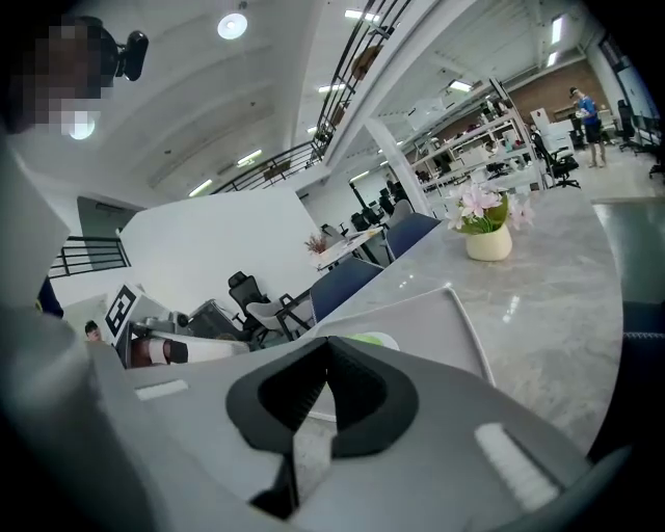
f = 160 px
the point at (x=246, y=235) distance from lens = 2.76 meters
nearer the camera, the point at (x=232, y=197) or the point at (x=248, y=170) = the point at (x=232, y=197)
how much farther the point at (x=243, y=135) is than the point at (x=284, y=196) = 1.06 meters
